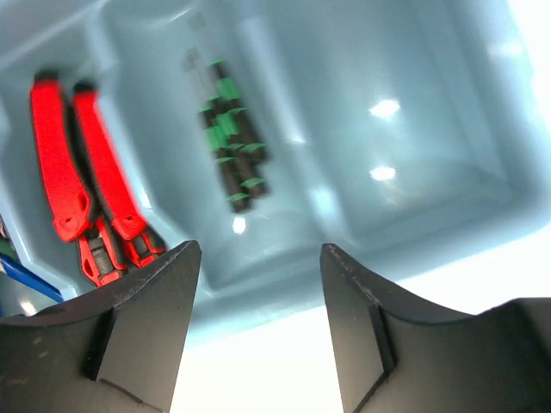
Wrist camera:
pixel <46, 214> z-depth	29.3 cm
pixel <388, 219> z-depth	27.0 cm
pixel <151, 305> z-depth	9.4 cm
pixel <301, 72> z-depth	26.7 cm
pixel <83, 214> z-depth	28.1 cm
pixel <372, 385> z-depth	7.7 cm
